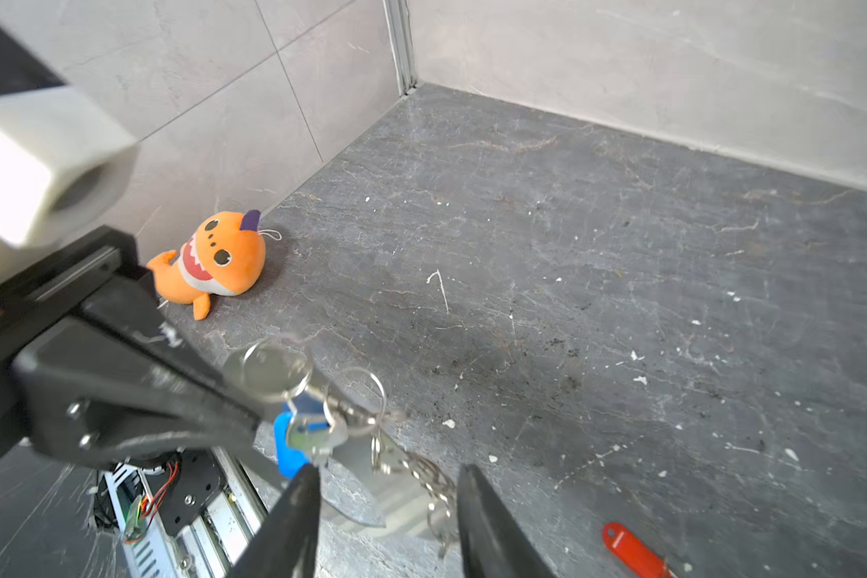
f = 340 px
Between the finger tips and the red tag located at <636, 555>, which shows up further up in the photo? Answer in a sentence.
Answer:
The finger tips are further up in the photo.
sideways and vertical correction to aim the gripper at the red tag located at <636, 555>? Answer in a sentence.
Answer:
You point straight at the red tag located at <636, 555> after moving 20.3 centimeters right and 22.1 centimeters down.
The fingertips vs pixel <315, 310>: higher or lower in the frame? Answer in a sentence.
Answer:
The fingertips are lower in the frame.
